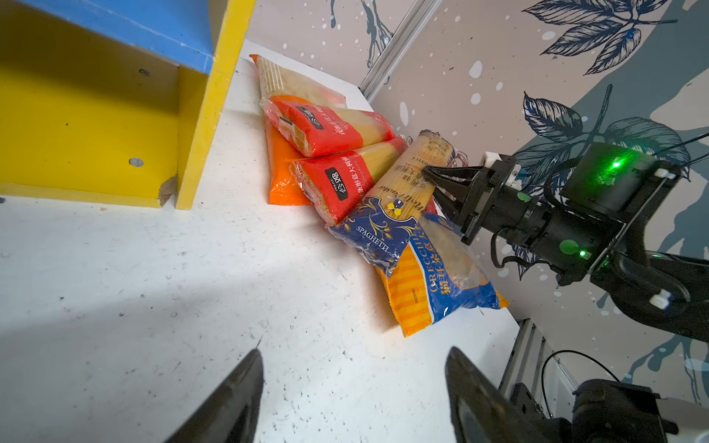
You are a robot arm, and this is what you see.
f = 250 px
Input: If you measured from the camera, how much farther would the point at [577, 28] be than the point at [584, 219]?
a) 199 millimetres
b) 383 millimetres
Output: a
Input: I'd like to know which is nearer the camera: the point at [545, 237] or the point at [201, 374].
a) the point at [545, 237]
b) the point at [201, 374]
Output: b
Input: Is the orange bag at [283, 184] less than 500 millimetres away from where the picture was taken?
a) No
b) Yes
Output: b
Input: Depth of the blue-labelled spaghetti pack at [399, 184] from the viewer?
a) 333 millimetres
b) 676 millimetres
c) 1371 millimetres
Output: a
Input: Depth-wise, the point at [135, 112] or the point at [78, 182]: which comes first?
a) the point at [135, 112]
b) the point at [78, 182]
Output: b
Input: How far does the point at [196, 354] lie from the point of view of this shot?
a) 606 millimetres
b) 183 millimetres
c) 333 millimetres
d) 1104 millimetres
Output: b
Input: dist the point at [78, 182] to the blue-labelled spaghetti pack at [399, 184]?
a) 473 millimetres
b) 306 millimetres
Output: b
